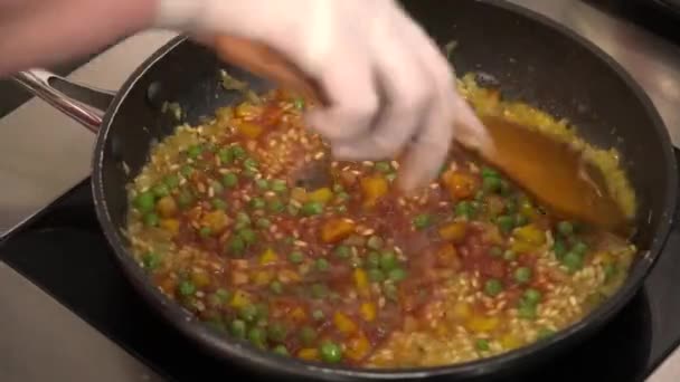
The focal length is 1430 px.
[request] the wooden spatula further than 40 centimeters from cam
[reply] Yes
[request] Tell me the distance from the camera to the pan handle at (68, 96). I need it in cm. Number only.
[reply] 69.0
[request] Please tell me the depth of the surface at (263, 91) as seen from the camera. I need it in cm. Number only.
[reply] 77.8
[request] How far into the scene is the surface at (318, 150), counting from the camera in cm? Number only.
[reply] 74.6
